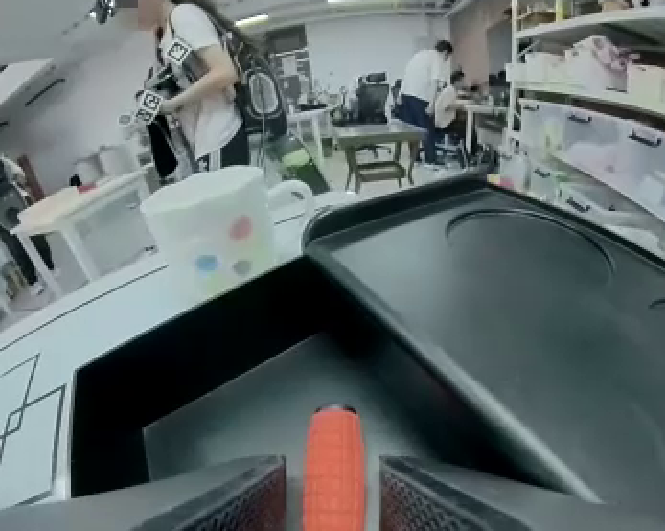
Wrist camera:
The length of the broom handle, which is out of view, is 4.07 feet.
What's the depth of the surface at (564, 271) in this frame? No need to be exact. Tell me briefly.
Answer:
Roughly 4 inches from the viewpoint.
Tell me by how much the surface at (207, 416) is farther from the camera than the surface at (499, 282). No need to be exact. Tell me briefly.
Answer:
by 1 inch
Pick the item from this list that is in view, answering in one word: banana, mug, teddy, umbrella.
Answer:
Mug
Which is the more distant of the point at (330, 485) and the surface at (98, 338)? Answer in a sentence.
Answer:
I'd go with the surface at (98, 338).
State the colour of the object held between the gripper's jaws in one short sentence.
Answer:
The object between the jaws is red-orange.
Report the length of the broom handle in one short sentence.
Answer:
The broom handle is 4.07 feet long.
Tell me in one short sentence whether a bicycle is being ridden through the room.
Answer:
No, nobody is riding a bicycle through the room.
